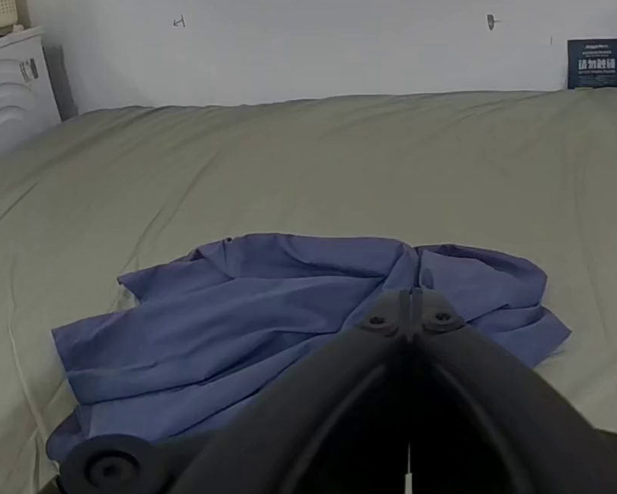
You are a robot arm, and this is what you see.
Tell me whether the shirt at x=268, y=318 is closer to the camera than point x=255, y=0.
yes
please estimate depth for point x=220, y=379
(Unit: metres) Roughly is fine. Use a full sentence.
The camera sees point x=220, y=379 at a depth of 0.42 m.
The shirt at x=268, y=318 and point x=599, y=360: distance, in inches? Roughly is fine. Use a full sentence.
The direct distance between the shirt at x=268, y=318 and point x=599, y=360 works out to 13 in.
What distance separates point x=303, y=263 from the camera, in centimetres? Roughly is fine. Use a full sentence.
Measured from the camera, point x=303, y=263 is 52 cm away.
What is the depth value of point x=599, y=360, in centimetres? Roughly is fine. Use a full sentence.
Point x=599, y=360 appears at a camera distance of 35 cm.
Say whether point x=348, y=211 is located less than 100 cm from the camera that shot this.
yes
